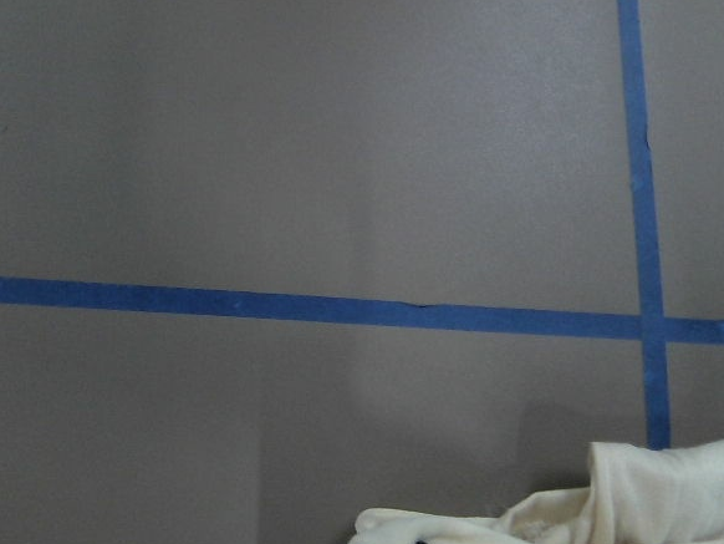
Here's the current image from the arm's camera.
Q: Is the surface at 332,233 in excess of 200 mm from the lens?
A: Yes
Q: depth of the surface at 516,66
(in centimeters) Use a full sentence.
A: From the lens, the surface at 516,66 is about 25.5 cm away.
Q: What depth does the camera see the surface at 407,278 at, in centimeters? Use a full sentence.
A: Relative to the camera, the surface at 407,278 sits at a depth of 23.5 cm.
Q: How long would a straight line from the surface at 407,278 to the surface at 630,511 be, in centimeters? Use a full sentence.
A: The direct distance between the surface at 407,278 and the surface at 630,511 works out to 11.4 cm.
